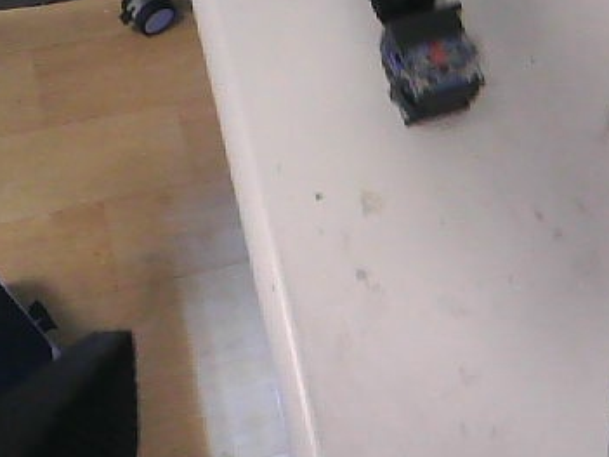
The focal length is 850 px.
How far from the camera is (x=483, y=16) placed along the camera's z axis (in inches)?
15.20

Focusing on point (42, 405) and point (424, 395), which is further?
point (424, 395)

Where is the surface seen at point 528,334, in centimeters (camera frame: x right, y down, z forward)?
(9.3, 4.4, 35.2)

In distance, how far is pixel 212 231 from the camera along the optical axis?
3.532 ft

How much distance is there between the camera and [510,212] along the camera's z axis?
0.367 metres

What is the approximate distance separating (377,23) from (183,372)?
71.1 centimetres

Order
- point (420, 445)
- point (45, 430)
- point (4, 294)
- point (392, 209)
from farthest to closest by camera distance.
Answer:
point (4, 294)
point (392, 209)
point (420, 445)
point (45, 430)

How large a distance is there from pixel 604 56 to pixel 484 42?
0.059 m

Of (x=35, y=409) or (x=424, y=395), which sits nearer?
(x=35, y=409)

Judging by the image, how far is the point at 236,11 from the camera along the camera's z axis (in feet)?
1.257

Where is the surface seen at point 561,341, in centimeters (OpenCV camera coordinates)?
(10.7, 4.7, 35.2)

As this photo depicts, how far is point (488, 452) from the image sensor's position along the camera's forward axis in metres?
0.337

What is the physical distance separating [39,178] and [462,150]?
2.678ft

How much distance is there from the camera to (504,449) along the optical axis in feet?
1.108

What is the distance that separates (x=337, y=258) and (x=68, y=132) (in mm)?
824

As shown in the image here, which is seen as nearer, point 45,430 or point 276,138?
point 45,430

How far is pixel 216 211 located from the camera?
42.74 inches

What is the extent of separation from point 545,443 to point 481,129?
0.447 ft

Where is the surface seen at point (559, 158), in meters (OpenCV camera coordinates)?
(0.115, -0.031, 0.376)

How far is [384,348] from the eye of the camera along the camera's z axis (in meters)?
0.347

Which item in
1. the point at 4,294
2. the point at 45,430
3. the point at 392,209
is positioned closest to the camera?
the point at 45,430

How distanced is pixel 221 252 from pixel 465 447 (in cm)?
75.3

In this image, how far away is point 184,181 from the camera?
43.18 inches
